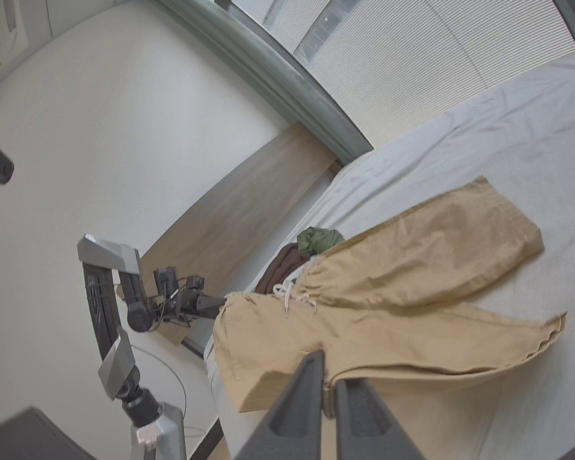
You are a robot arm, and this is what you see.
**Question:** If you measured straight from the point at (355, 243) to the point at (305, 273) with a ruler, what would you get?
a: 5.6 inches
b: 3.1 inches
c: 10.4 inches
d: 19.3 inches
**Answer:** a: 5.6 inches

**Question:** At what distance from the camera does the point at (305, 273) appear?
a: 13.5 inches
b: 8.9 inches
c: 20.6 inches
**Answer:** c: 20.6 inches

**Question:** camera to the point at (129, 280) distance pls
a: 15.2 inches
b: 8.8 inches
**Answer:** a: 15.2 inches

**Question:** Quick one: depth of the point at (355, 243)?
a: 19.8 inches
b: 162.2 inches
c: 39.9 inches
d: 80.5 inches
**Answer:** a: 19.8 inches

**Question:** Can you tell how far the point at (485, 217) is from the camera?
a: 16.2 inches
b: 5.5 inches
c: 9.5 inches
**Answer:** c: 9.5 inches

